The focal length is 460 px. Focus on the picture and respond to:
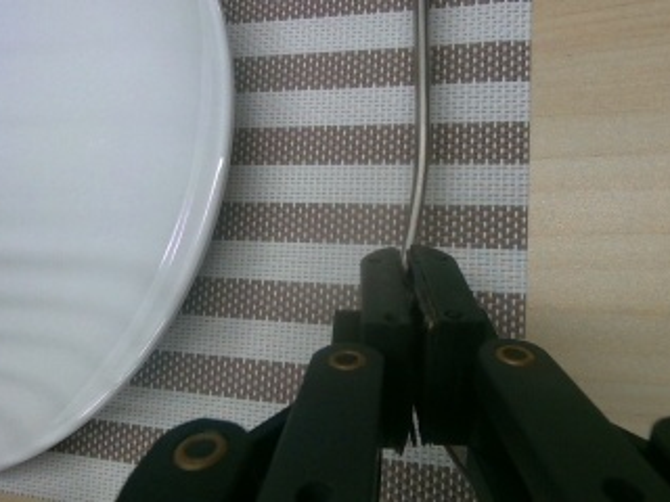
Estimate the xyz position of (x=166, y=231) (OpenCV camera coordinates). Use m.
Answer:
(-0.049, -0.006, 0.135)

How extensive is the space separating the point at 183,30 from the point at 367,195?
0.241 feet

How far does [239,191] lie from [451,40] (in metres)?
0.075

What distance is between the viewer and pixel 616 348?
0.353 feet

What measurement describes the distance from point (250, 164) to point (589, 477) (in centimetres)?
11.8

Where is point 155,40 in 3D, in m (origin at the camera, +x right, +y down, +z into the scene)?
(-0.055, -0.065, 0.143)

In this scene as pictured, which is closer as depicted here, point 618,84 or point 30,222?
point 618,84

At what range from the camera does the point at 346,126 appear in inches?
5.16

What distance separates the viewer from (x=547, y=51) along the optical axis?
11.8 cm

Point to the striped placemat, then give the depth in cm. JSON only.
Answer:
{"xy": [338, 170], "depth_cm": 13.0}

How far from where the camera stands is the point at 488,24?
0.123 m

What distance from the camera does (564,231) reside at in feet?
0.371

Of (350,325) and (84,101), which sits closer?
(350,325)

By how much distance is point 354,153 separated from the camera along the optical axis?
12.9 centimetres

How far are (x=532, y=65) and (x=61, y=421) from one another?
159 mm

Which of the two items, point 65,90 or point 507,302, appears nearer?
point 507,302

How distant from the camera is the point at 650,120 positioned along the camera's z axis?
0.110 meters

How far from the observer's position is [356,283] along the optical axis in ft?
0.412

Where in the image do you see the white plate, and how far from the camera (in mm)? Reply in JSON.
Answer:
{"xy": [47, 210], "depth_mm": 150}
